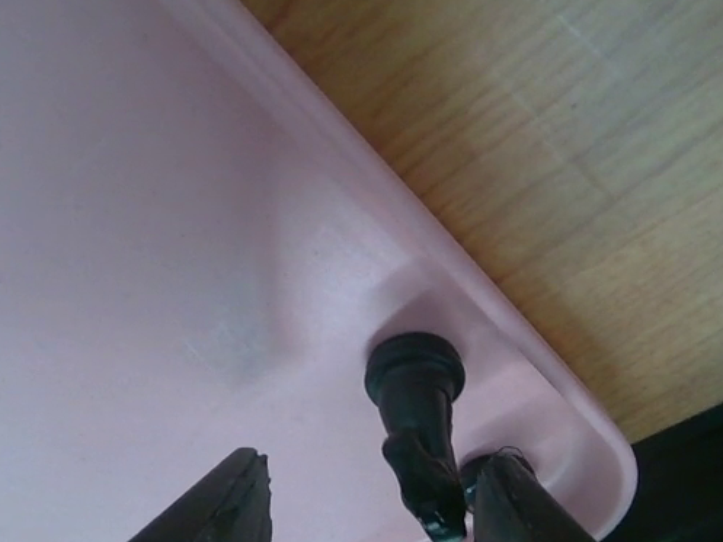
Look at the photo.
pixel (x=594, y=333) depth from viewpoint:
0.103 metres.
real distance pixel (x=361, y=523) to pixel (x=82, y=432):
0.068 metres.
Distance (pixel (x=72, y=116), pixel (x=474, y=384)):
0.081 metres.
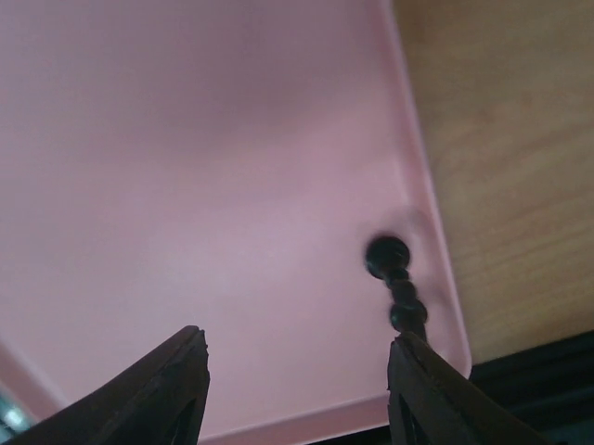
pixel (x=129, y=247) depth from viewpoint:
0.158 metres.
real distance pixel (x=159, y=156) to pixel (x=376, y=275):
0.102 metres.
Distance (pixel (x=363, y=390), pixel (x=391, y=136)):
0.136 metres.
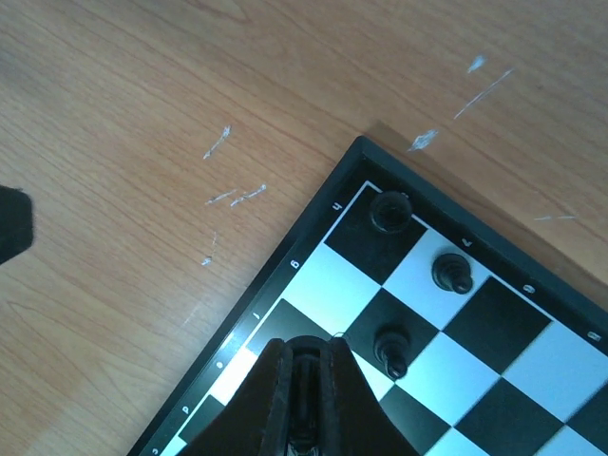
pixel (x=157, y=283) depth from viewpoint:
0.198 metres.
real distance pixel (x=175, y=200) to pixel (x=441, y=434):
0.167 metres.
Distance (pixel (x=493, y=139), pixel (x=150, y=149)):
0.164 metres.
